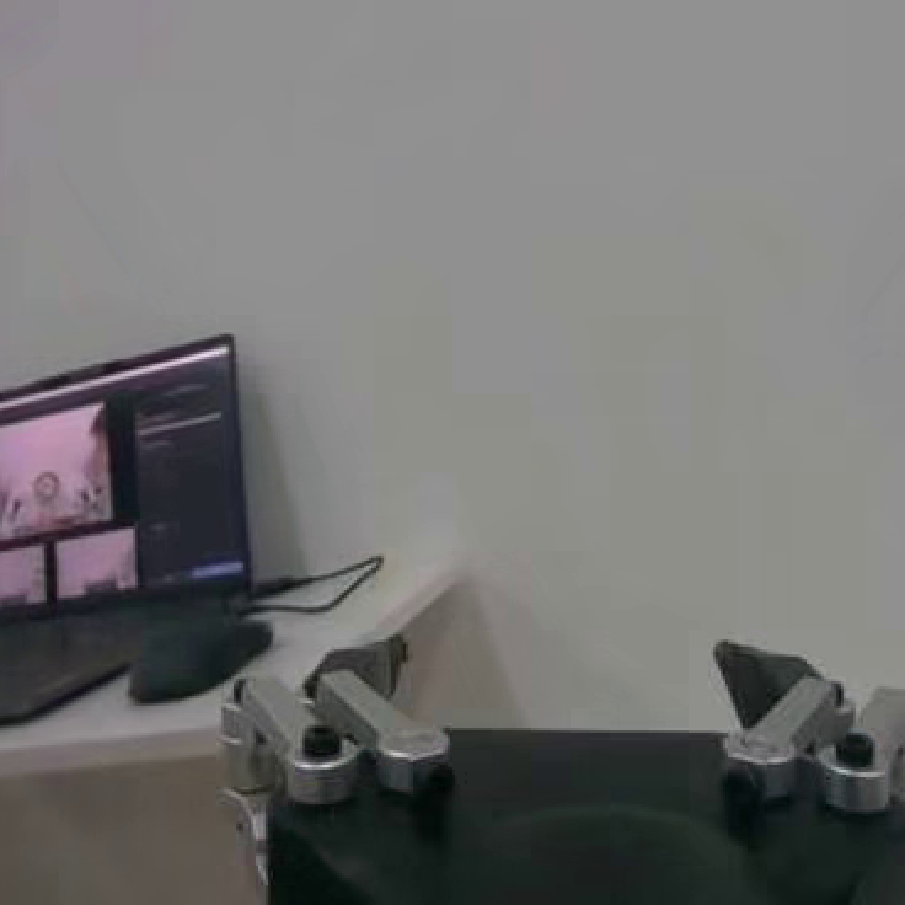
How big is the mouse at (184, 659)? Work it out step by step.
True size: about 9.0 cm
Endpoints: (132, 673), (272, 638)
Size in the image = sqrt((272 - 132)^2 + (673 - 638)^2) = 144 px
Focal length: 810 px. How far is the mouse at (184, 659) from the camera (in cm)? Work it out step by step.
Distance from the camera = focal length * true size / size in the image = 810 * 9.0 / 144 = 50.6 cm
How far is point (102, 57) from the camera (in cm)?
78.1
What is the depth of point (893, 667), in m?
0.676
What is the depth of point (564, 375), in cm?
71.2
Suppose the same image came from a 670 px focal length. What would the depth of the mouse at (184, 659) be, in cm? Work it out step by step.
Distance from the camera = focal length * true size / size in the image = 670 * 9.0 / 144 = 41.9 cm
